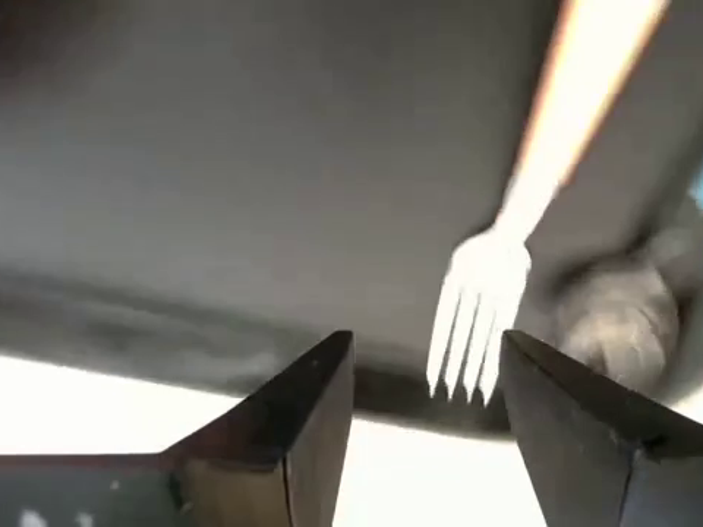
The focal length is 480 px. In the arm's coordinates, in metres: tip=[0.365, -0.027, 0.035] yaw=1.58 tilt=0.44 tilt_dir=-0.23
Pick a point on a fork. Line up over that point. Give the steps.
Fork: at (486, 300)
Going straight down, the gripper lands at: (446, 230)
Gap right in the picture ≈ 0.017 m
Gap up in the picture ≈ -0.032 m
Picture right, in the arm's axes = (cos(yaw), sin(yaw)) = (cos(1.58), sin(1.58)) = (-0.009, 1.000)
Picture up, in the arm's axes = (-sin(yaw), cos(yaw)) = (-1.000, -0.009)
Move = gap right × picture right + gap up × picture up = 0.017 × (-0.009, 1.000) + (-0.032) × (-1.000, -0.009) = (0.032, 0.017) m
Target = tip + move = (0.365, -0.027) + (0.032, 0.017) = (0.397, -0.010) m
Distance to move = √(0.032² + 0.017²) = 0.036 m
Lined up to begin with (within 0.02 m)? 0.036 ≥ 0.02, so no
